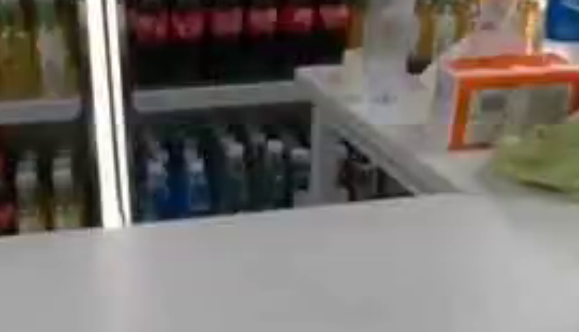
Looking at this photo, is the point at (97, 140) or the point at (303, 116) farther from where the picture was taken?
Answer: point at (303, 116)
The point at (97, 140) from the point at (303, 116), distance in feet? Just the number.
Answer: 2
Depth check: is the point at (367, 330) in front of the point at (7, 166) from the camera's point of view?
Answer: Yes
